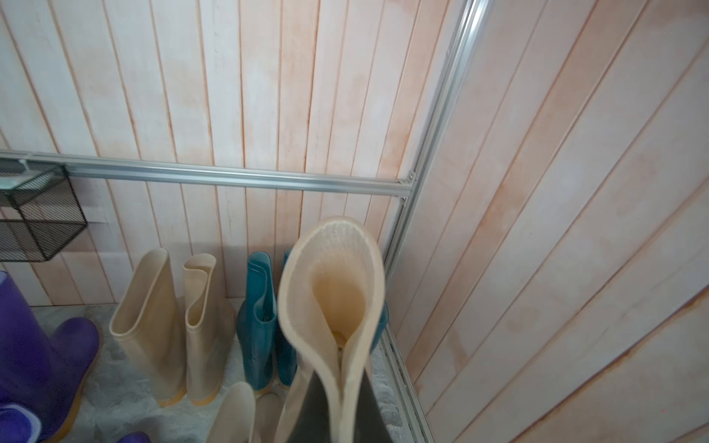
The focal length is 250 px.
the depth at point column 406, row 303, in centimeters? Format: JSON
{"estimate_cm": 73.4}

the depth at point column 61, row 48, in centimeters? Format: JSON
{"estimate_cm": 43.9}

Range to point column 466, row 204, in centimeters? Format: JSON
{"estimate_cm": 51.8}

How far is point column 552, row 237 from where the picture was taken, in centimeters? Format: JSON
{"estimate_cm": 35.9}

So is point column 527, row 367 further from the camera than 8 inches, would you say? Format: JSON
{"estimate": true}

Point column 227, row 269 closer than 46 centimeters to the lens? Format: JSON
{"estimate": false}

